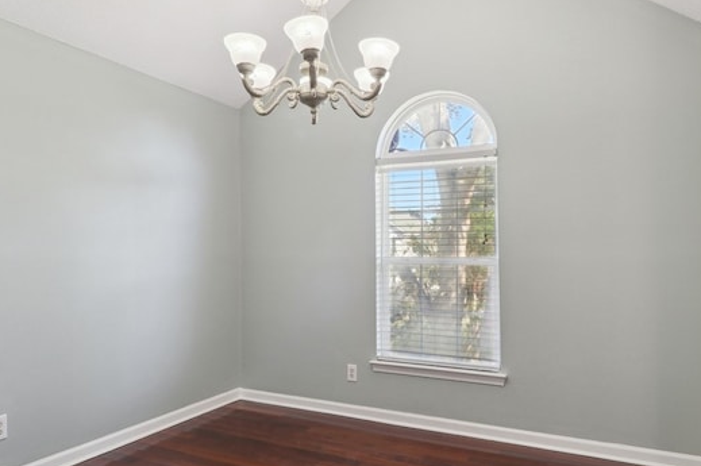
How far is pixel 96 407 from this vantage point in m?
3.12

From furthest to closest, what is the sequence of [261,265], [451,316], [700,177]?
1. [261,265]
2. [451,316]
3. [700,177]

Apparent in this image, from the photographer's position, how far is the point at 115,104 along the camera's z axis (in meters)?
3.32

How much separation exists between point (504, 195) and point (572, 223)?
451mm

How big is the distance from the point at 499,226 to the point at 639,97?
108 cm

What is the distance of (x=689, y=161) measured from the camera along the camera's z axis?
108 inches

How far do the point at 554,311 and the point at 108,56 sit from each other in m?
3.22

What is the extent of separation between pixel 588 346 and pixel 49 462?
319cm

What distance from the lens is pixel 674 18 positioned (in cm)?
281

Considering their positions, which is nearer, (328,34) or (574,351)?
(574,351)

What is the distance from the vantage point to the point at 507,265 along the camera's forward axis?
3230mm

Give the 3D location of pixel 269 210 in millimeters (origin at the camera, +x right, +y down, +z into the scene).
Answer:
(-658, -184, 4137)

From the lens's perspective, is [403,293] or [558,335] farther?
[403,293]

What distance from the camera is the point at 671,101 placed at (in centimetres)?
280

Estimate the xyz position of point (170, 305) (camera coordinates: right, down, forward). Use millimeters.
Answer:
(-1294, 529, 3655)

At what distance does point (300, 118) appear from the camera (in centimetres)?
400

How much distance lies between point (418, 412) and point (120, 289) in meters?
2.16

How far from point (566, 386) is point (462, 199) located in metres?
1.37

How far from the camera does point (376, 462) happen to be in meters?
2.89

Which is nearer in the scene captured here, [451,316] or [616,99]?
[616,99]

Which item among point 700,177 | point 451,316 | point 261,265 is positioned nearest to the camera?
point 700,177

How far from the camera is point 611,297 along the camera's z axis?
2.93 metres

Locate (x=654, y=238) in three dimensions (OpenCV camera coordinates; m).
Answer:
(1.74, 0.03, 2.83)
